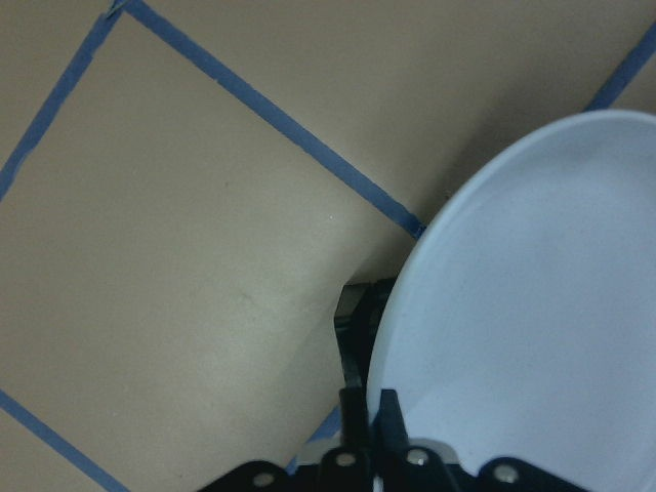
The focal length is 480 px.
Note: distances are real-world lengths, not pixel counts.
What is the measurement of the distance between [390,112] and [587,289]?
0.429ft

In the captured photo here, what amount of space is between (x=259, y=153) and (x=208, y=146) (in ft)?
0.094

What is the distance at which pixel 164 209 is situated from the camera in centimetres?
26.6

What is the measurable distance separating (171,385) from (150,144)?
139 mm

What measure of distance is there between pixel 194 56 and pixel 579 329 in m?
0.240

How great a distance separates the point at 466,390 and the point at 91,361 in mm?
212

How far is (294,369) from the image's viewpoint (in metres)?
0.271

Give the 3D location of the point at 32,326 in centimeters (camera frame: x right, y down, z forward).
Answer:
(-17.6, 4.6, 28.0)

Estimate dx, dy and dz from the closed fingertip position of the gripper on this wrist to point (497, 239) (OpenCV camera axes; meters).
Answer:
(0.063, -0.061, 0.054)

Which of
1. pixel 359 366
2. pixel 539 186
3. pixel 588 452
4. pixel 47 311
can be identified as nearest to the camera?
pixel 359 366

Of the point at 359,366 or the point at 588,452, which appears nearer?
the point at 359,366

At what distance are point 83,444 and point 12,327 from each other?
0.268ft

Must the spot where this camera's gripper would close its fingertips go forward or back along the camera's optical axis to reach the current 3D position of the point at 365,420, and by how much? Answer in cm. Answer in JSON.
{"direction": "back", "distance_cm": 2.5}

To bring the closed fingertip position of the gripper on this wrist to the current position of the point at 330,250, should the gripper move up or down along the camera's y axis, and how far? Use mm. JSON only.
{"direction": "up", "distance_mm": 56}

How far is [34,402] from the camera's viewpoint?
285mm

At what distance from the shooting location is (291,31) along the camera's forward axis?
0.251 m

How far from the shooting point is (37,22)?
10.28 inches

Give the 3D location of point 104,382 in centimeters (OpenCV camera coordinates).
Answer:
(-13.4, 8.0, 28.0)

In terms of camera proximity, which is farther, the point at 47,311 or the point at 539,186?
the point at 47,311

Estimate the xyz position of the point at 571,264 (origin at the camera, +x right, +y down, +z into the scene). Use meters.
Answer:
(0.111, 0.008, 0.220)

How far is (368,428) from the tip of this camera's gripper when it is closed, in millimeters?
30

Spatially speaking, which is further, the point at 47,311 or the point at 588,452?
the point at 47,311

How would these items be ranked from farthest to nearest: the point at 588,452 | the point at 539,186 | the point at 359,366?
the point at 588,452 → the point at 539,186 → the point at 359,366

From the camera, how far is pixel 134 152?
26.4 cm

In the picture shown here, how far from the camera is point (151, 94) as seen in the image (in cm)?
26.0

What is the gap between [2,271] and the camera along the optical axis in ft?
0.912

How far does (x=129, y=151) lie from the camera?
0.264m
